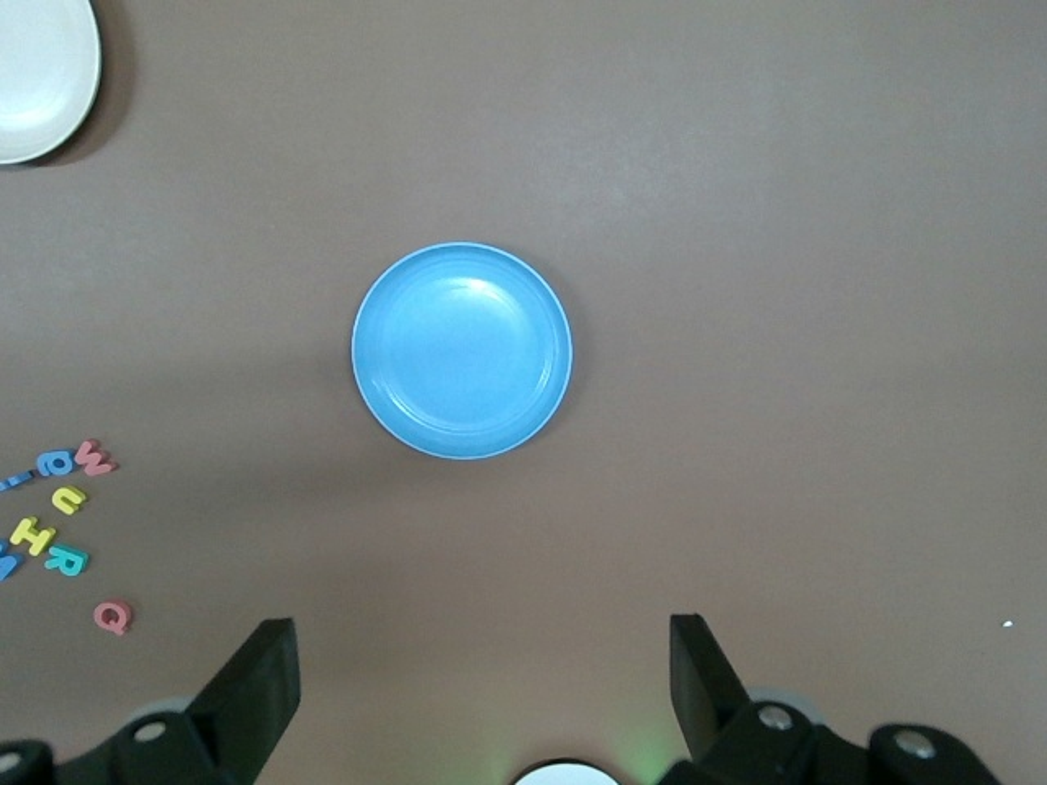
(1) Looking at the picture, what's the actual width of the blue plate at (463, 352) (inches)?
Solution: 7.8 inches, roughly.
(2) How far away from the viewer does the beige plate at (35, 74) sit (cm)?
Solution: About 52.7 centimeters.
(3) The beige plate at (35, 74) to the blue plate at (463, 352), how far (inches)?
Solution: I'd say 16.8 inches.
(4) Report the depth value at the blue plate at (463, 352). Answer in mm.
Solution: Roughly 588 millimeters.
